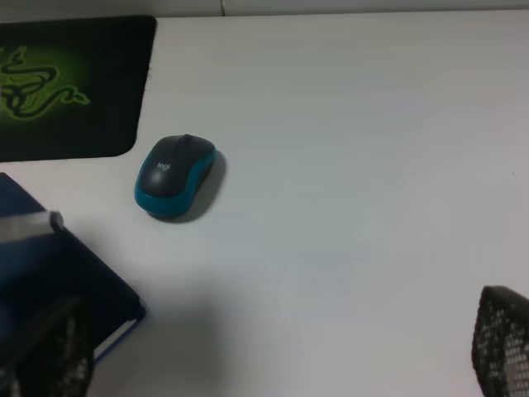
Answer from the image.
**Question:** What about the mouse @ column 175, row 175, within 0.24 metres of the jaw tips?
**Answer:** No

